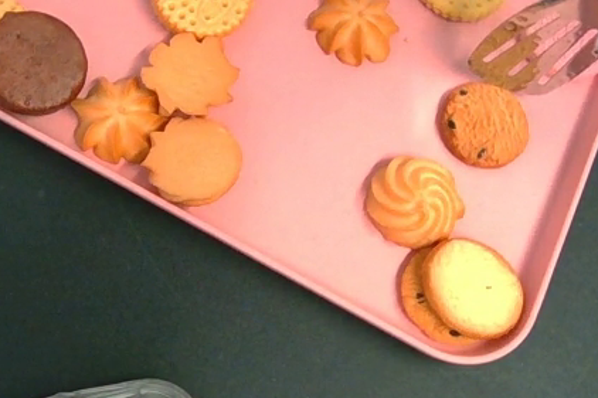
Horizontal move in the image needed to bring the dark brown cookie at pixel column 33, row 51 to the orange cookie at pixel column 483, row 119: right.
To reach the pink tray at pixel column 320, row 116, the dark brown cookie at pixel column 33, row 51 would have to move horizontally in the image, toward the right.
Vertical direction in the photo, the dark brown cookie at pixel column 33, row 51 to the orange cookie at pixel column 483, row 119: down.
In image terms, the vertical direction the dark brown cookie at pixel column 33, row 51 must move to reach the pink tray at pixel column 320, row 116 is down.
